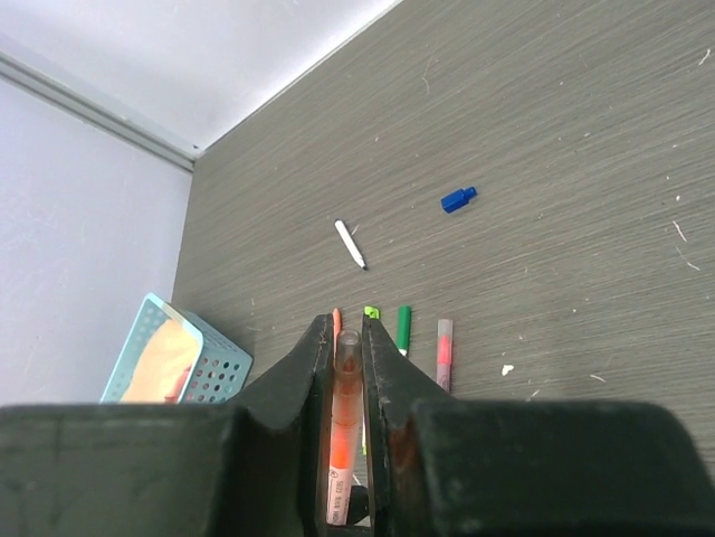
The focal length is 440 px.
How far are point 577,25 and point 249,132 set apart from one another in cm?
54.1

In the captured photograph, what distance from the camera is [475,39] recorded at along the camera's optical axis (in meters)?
0.481

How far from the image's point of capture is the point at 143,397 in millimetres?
578

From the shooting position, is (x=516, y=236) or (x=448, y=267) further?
(x=448, y=267)

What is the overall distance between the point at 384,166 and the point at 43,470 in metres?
0.506

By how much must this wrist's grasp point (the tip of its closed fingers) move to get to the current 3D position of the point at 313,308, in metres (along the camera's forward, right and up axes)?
(0.371, -0.043, -0.023)

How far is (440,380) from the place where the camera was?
0.368 meters

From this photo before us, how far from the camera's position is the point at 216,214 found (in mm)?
765

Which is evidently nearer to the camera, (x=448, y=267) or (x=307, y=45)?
(x=448, y=267)

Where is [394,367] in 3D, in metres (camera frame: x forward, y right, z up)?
(0.098, 0.010, -0.021)

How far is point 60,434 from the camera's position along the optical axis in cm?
3.3

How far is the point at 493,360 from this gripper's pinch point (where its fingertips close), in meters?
0.243

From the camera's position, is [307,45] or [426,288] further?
[307,45]

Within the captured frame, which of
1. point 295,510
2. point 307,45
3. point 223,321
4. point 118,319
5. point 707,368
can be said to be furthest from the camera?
point 118,319

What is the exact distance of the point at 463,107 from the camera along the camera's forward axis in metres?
0.462

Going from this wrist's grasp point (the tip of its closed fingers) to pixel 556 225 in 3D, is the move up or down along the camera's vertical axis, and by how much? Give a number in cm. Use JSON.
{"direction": "up", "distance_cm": 5.7}

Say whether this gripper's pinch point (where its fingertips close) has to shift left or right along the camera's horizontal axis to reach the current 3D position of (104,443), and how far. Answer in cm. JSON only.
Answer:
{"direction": "left", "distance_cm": 1.6}

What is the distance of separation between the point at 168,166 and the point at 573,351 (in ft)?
2.797

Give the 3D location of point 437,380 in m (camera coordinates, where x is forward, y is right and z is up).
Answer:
(0.371, 0.073, -0.091)

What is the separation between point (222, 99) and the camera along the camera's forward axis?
0.797 m

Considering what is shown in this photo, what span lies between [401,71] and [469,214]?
0.804ft

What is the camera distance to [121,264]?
30.88 inches

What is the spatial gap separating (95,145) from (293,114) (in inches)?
15.54

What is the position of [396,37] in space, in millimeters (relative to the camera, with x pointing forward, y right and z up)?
(579, 59, 314)

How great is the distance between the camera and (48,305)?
681mm

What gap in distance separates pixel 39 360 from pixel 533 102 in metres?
0.744

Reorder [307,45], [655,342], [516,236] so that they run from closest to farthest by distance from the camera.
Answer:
[655,342], [516,236], [307,45]
